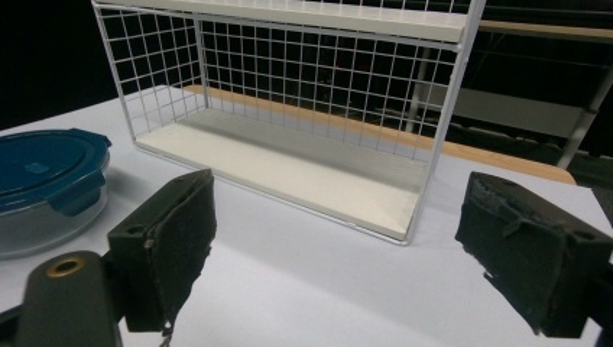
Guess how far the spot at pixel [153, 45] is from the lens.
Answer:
around 85.7 centimetres
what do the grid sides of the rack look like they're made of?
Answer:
they look like white-coated metal wire.
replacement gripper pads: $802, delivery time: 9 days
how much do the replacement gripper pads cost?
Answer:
they cost $802.
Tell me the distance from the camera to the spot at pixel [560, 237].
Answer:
around 5.9 centimetres
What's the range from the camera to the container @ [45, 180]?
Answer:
around 26.5 centimetres
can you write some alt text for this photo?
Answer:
a robot gripper's two dark fingers reach over a white table toward an empty wire rack.
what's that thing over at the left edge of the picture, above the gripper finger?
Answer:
it's a clear food container with a blue lid.
